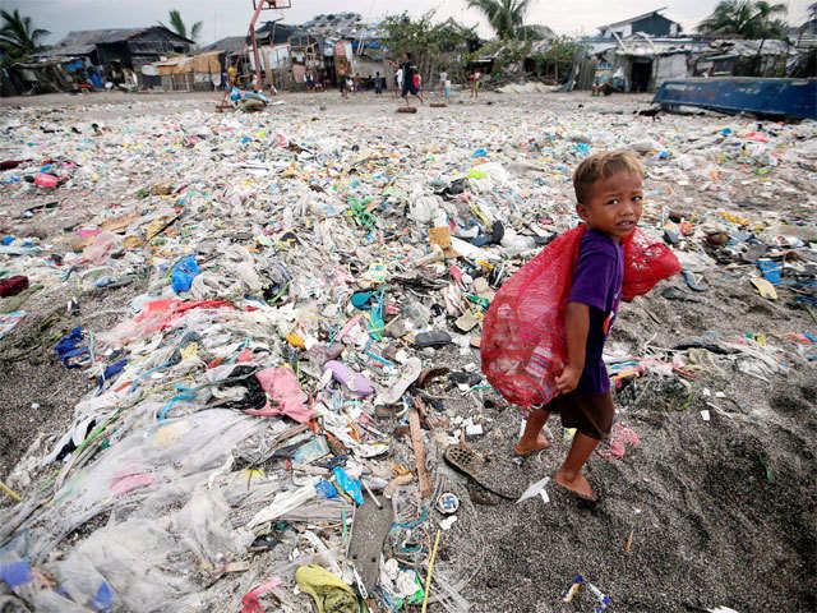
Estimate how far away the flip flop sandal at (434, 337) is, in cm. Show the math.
Edge pixels: (413, 338), (452, 338)
Actual size: about 31.3 cm
Size in the image = 452 - 413 = 39 px
Focal length: about 390 px
Distance from the camera = focal length * actual size / size in the image = 390 * 31.3 / 39 = 313.0 cm
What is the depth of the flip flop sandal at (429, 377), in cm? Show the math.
Edge pixels: (413, 387), (447, 367)
Actual size: about 28.3 cm
Size in the image = sqrt((447 - 413)^2 + (387 - 367)^2) = 39 px
Distance from the camera = focal length * actual size / size in the image = 390 * 28.3 / 39 = 283.0 cm
